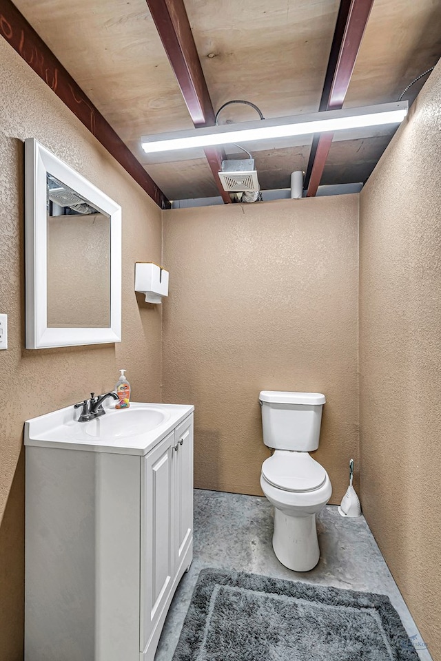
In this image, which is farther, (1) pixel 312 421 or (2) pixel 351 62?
(1) pixel 312 421

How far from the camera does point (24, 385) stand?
1.23 m

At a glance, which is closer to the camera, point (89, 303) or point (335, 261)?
point (89, 303)

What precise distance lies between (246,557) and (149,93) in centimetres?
259

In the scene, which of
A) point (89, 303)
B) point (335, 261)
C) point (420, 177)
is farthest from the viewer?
point (335, 261)

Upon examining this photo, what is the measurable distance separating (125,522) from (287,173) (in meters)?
2.46

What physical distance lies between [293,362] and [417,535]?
1253 mm

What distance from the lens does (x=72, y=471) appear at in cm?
118

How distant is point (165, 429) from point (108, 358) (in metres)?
0.69

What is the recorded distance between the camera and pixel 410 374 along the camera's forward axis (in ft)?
4.71

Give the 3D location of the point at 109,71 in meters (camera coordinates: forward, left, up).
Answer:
(1.48, 0.53, 1.24)

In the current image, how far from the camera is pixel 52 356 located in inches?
54.3

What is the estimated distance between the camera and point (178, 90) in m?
1.60

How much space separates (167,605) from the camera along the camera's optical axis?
1.35m

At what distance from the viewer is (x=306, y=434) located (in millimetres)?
2203

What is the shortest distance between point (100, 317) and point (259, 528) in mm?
1683

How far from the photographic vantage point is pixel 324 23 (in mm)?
1260

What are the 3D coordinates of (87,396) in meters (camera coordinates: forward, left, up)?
(1.61, 0.70, -0.35)

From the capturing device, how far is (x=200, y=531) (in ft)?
6.56

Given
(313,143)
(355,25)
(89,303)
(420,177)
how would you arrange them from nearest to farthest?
(355,25) → (420,177) → (89,303) → (313,143)

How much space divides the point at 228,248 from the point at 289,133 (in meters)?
1.06

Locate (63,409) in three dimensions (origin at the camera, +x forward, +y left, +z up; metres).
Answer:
(1.42, 0.72, -0.36)

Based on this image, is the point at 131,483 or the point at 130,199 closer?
the point at 131,483
